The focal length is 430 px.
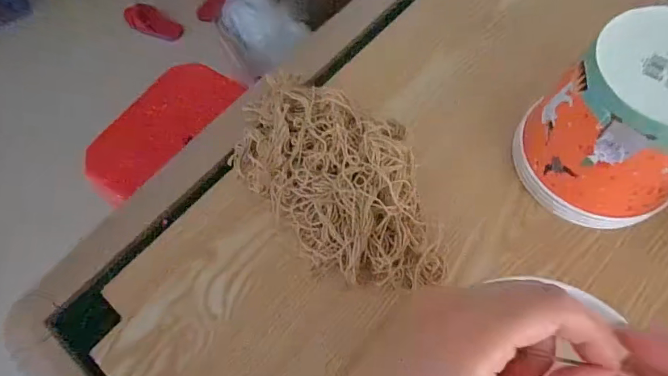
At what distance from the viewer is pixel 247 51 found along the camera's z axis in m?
0.870

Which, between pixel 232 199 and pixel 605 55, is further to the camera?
pixel 232 199

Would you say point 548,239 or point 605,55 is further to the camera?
point 548,239

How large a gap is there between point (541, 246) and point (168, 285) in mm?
382

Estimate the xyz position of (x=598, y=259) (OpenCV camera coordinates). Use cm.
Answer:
(26.3, 7.1, 42.4)

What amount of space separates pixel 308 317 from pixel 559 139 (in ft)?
0.958

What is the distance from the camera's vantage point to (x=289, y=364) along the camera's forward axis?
40.2 cm

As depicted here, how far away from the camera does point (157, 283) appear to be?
1.438 ft

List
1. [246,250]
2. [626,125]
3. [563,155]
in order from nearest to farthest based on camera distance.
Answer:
[626,125] < [563,155] < [246,250]

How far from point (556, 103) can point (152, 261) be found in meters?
0.429

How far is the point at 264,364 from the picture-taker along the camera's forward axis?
40.2 centimetres

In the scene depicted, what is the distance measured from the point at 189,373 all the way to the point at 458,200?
31.9 cm

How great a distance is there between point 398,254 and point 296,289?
0.106 metres

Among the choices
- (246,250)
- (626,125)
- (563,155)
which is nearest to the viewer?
(626,125)

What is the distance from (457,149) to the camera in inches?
19.40

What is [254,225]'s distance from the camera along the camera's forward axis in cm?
45.1

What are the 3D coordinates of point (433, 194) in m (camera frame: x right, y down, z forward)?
(0.109, 0.007, 0.465)

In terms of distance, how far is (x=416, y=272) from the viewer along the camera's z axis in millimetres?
413

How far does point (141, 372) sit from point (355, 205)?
254mm

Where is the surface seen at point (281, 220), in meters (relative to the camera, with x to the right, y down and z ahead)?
(-0.054, 0.034, 0.446)

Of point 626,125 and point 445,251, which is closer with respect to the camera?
point 626,125

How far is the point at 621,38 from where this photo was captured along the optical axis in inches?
13.97

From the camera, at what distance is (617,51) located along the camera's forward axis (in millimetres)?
352
